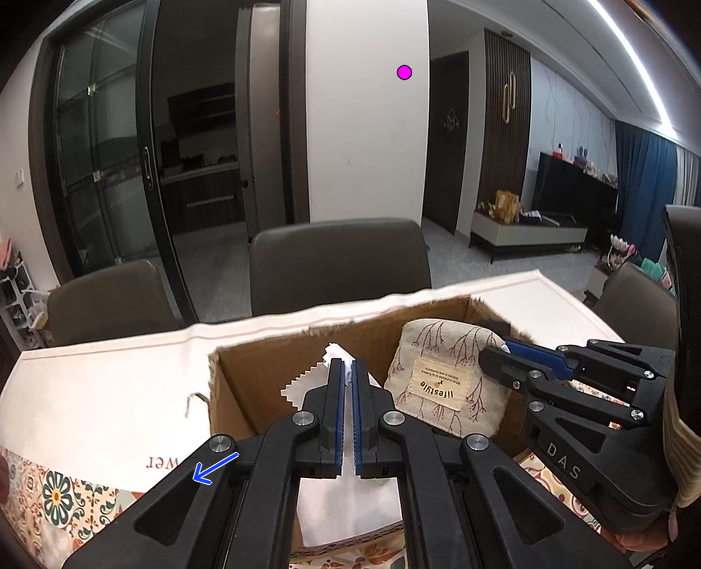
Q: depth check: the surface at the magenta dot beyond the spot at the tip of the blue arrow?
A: yes
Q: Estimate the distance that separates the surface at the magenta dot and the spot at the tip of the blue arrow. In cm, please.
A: 139.8 cm
